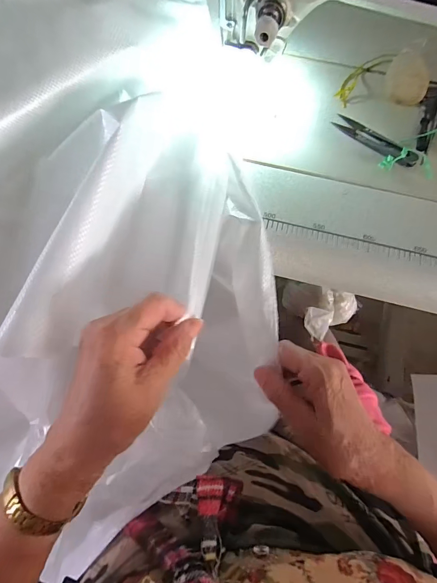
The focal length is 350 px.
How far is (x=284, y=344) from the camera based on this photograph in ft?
0.959

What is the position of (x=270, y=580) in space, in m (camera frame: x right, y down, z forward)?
(0.031, 0.173, 0.211)

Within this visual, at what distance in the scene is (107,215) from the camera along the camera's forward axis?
0.286 meters

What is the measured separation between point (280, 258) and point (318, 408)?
0.470ft

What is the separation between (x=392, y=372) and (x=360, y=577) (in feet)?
2.414

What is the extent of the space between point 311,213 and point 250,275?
10.0 centimetres

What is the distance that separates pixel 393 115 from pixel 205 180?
23.8cm

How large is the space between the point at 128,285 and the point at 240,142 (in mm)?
190

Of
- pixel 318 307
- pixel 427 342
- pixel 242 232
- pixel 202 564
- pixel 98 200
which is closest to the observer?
pixel 202 564

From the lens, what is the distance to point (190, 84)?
369mm

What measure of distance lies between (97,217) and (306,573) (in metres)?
0.281

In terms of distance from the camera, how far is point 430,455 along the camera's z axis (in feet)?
1.937

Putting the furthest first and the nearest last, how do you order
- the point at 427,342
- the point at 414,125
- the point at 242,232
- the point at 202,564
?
the point at 427,342 → the point at 414,125 → the point at 242,232 → the point at 202,564

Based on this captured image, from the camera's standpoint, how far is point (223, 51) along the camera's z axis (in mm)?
385

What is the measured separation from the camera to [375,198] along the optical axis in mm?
363

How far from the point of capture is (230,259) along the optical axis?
12.95 inches

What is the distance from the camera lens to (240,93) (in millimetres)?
388

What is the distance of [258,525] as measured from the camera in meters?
0.276

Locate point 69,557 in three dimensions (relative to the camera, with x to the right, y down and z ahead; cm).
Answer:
(-14.4, 25.7, 34.0)

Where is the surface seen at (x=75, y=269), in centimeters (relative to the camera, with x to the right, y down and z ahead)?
(-10.3, -1.6, 25.4)

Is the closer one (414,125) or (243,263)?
(243,263)

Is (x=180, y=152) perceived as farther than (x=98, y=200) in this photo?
Yes

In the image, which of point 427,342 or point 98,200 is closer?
point 98,200
